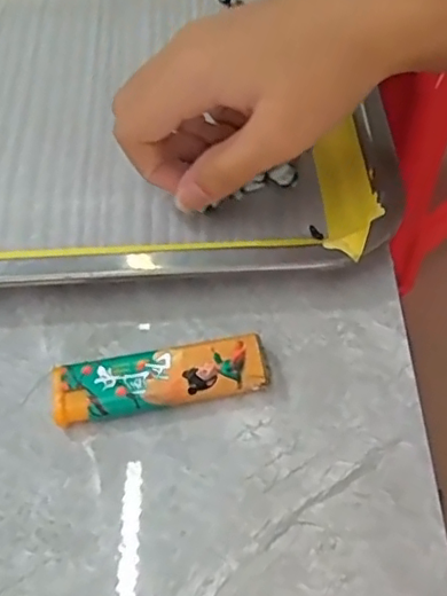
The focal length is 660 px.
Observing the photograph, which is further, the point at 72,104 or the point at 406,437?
the point at 72,104

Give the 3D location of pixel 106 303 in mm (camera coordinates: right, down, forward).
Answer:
(-48, 2, 274)

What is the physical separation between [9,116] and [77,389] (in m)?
0.17

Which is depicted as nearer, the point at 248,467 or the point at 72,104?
the point at 248,467

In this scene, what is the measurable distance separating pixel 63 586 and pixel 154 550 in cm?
3.0

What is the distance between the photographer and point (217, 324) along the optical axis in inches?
10.53

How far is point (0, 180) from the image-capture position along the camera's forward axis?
313 millimetres

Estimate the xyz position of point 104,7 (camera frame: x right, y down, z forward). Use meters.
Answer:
(-0.070, -0.172, 0.391)

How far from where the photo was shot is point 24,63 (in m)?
0.36

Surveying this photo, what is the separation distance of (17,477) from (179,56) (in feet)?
0.55

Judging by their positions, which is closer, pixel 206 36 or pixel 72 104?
pixel 206 36

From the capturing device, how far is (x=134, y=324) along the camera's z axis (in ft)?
0.88

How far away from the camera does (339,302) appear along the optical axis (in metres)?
0.27

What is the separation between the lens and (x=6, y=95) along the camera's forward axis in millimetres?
349

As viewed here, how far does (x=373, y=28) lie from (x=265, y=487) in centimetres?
17.0

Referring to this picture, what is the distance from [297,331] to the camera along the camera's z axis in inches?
10.41

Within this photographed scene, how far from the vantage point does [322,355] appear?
0.26 metres

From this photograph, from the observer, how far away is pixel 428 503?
22.5 cm

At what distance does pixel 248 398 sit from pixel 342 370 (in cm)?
3.8

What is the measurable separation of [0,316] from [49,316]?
2.0 cm

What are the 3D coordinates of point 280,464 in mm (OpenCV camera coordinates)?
(21, 59, 235)
